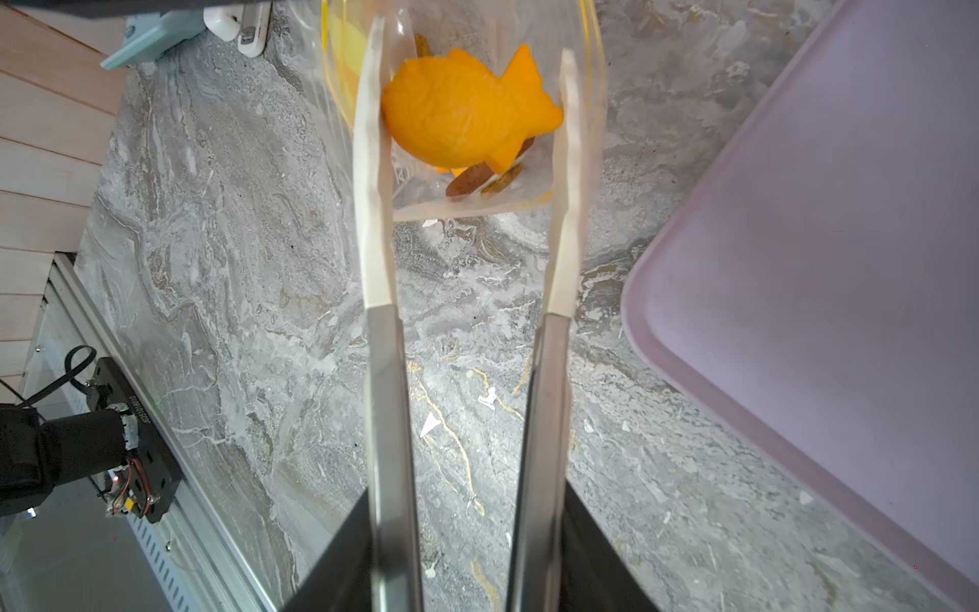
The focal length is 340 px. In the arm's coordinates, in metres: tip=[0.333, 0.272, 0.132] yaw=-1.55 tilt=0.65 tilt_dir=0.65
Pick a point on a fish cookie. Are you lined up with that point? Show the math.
Fish cookie: pixel (467, 113)
Spot straight below the gripper: (561, 405)
Offset right in the picture: about -0.007 m
Offset up in the picture: about 0.103 m
Picture right, in the arm's axes = (cos(yaw), sin(yaw)) = (cos(-1.55), sin(-1.55)) = (0.021, -1.000)
Picture up, in the arm's axes = (-sin(yaw), cos(yaw)) = (1.000, 0.021)
Move = offset right * picture right + offset up * picture up = -0.007 * (0.021, -1.000) + 0.103 * (1.000, 0.021) = (0.103, 0.009) m
Target = tip + move = (0.333, 0.272) + (0.103, 0.009) = (0.436, 0.281) m
Distance to move = sqrt(0.103^2 + 0.009^2) = 0.103 m
Lined up (within 0.02 m)? 0.103 >= 0.02, so no
